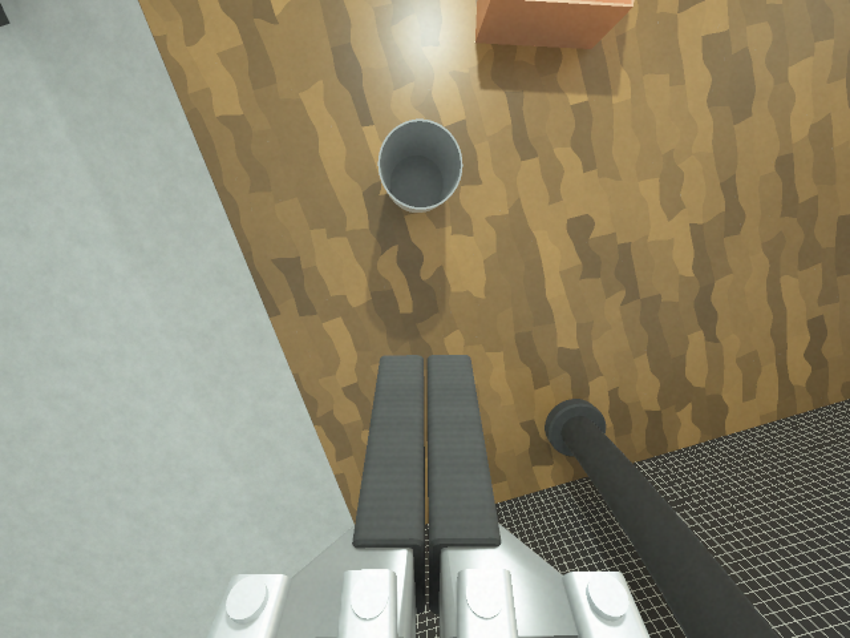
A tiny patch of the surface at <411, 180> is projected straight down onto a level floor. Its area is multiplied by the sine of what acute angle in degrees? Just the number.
90
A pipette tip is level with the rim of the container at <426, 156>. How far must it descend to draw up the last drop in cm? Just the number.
13.3
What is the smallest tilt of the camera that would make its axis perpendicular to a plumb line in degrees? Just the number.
77
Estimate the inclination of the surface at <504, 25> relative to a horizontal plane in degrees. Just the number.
90
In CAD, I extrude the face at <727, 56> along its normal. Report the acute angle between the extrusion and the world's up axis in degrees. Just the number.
0
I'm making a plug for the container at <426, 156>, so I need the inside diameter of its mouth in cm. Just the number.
7.9
